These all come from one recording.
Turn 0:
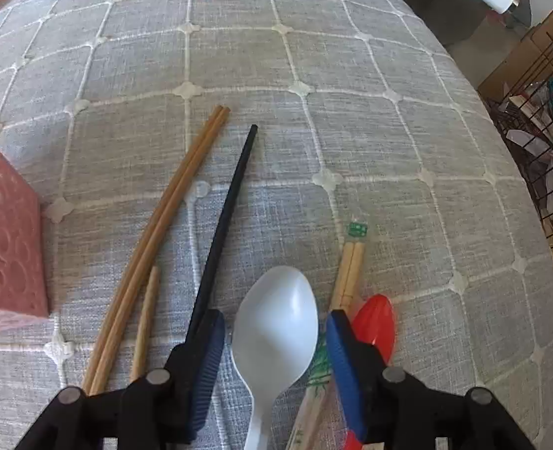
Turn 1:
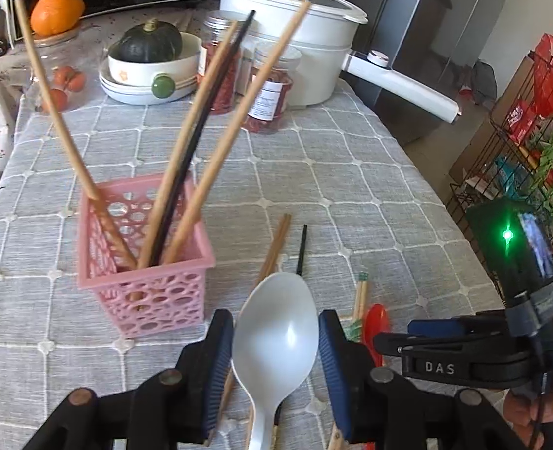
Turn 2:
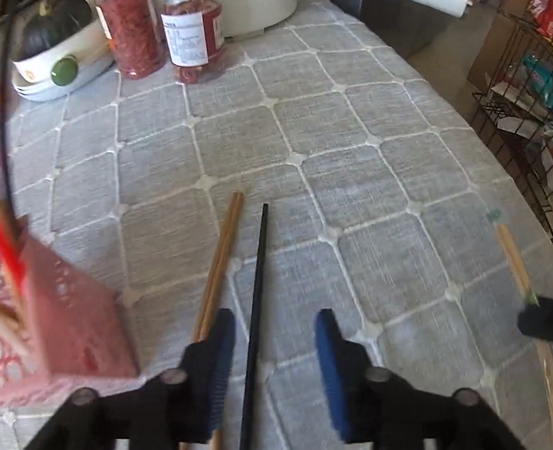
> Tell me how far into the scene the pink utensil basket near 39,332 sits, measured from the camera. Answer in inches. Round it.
Around 3 inches.
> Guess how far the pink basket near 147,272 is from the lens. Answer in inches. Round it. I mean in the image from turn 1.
6 inches.
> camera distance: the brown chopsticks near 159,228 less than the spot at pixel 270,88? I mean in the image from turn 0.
Yes.
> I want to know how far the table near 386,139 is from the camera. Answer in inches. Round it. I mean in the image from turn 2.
That's 10 inches.
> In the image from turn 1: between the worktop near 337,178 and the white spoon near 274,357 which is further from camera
Probably the worktop.
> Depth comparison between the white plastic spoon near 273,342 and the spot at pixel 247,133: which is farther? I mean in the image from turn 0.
The spot at pixel 247,133 is further away.
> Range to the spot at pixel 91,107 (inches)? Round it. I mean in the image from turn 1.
Looks like 15 inches.
